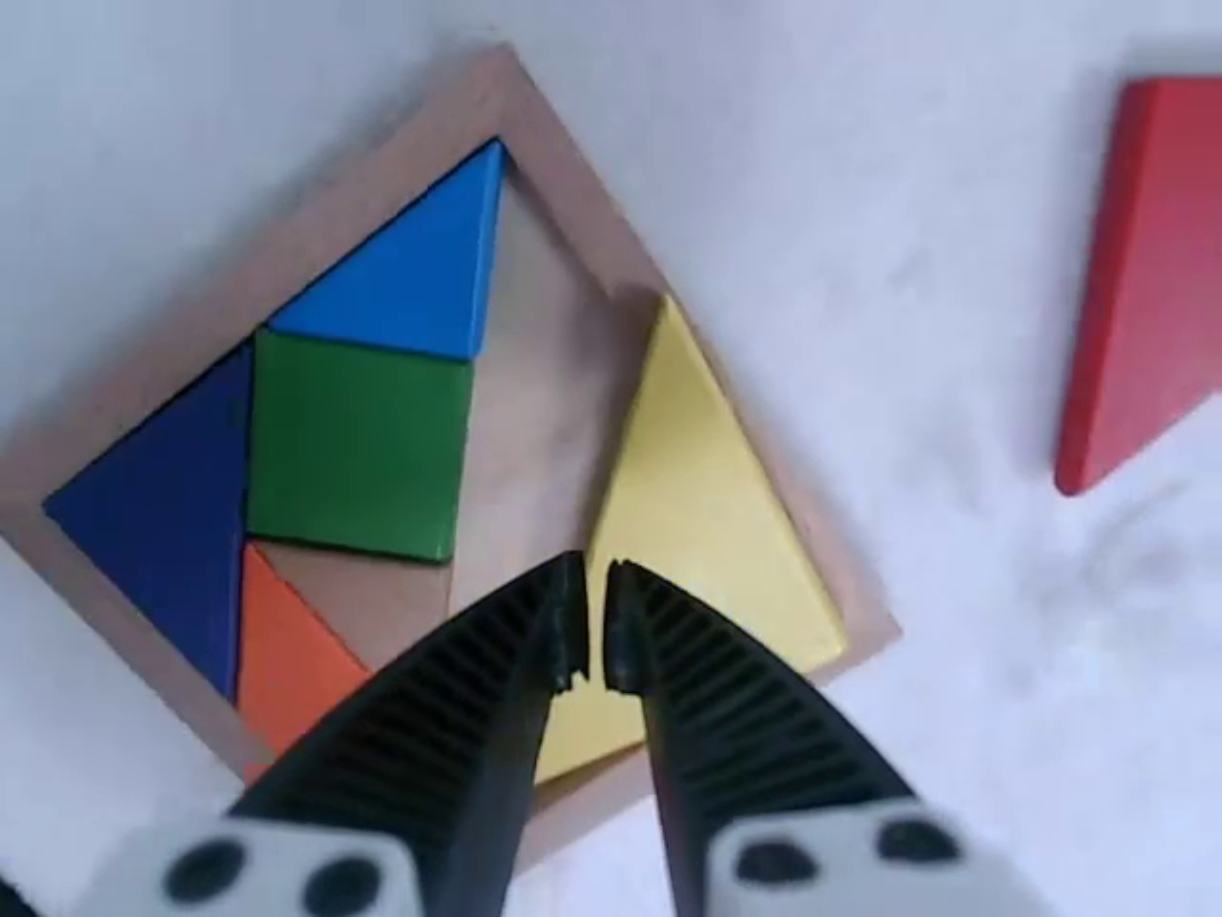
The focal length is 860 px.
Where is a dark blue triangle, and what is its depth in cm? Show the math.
Location: (163, 518)
Endpoints: (46, 512), (242, 522)
Span in pixels = √((242 - 46)² + (522 - 512)²) = 196 px
Real span ≈ 3.4 cm
Depth = focal length · real span / span in pixels = 860 · 3.4 / 196 = 14.9 cm
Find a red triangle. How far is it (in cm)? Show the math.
Location: (1146, 268)
Endpoints: (1133, 455), (1187, 76)
Span in pixels = √((1187 - 1133)² + (455 - 76)²) = 383 px
Real span ≈ 6.0 cm
Depth = focal length · real span / span in pixels = 860 · 6.0 / 383 = 13.5 cm
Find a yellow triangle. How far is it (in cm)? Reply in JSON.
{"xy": [697, 518], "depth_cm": 15.1}
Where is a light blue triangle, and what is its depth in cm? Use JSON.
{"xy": [403, 268], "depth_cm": 13.6}
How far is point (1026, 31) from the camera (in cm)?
13.5
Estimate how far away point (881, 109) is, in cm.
13.8
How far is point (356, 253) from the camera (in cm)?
13.6
